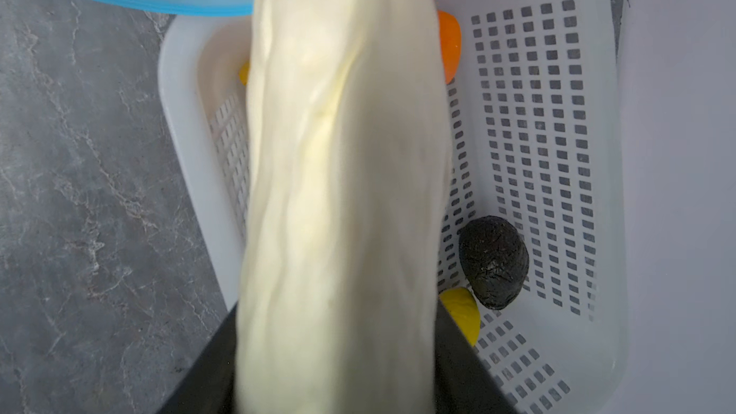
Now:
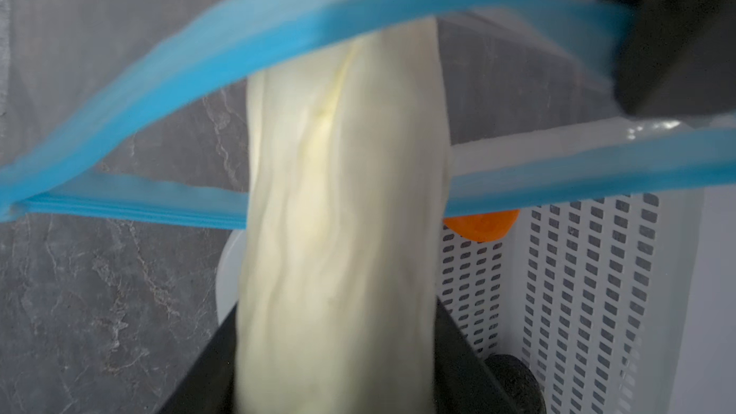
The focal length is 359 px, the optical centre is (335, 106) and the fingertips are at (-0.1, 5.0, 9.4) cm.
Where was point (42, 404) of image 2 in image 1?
[28, 342]
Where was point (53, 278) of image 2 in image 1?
[14, 204]
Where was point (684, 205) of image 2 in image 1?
[596, 8]
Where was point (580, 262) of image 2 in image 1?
[526, 89]
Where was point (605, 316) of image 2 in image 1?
[559, 161]
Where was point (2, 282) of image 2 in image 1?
out of view
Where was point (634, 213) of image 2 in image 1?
[558, 22]
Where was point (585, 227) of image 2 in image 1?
[521, 40]
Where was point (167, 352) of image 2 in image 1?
[151, 267]
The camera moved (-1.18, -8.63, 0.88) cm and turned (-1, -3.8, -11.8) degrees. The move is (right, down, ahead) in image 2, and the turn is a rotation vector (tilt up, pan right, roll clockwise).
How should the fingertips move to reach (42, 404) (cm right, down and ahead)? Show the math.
Same point in image 1: (28, 342)
Lens distortion: small
Without the rotation = (28, 342) rotated by (1, 3.8, 11.8) degrees = (32, 260)
Parallax in y = 260 − 404 = -144 px
Pixels from centre = 260 − 106 = 154 px
Depth = (focal length × move down − pixels from centre × move ahead) ÷ parallax = (359 × (-8.63) − 154 × 0.88) ÷ (-144) = (-3098.17 − 135.52) ÷ (-144) = -3233.69 ÷ (-144) = 22.5 cm
Right of the camera ≈ -18.5 cm
Down from the camera ≈ 17.6 cm
From the fingertips = (right, down, depth) − fingertips = (-18.5, 17.6, 22.5) − (-0.1, 5.0, 9.4) = (-18.4, 12.6, 13.1) cm
Between the fingers? no
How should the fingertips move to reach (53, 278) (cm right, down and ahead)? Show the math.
Same point in image 1: (14, 204)
Lens distortion: small
Without the rotation = (14, 204) rotated by (1, 3.8, 11.8) degrees = (44, 131)
Parallax in y = 131 − 278 = -147 px
Pixels from centre = 131 − 106 = 25 px
Depth = (focal length × move down − pixels from centre × move ahead) ÷ parallax = (359 × (-8.63) − 25 × 0.88) ÷ (-147) = (-3098.17 − 22) ÷ (-147) = -3120.17 ÷ (-147) = 21.2 cm
Right of the camera ≈ -16.7 cm
Down from the camera ≈ 9.6 cm
From the fingertips = (right, down, depth) − fingertips = (-16.7, 9.6, 21.2) − (-0.1, 5.0, 9.4) = (-16.6, 4.6, 11.8) cm
Between the fingers? no
